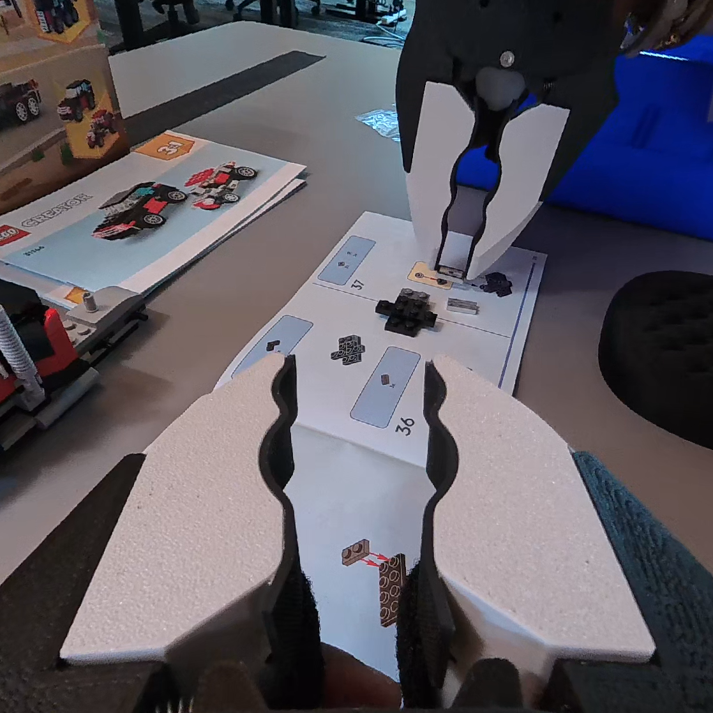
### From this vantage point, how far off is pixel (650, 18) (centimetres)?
27 centimeters

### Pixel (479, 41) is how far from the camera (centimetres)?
23 centimeters

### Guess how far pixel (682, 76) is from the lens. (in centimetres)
31 centimeters

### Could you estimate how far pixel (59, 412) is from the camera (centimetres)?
21 centimeters

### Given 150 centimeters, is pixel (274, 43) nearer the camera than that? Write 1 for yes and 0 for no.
1

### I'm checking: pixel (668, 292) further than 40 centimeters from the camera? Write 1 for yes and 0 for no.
0

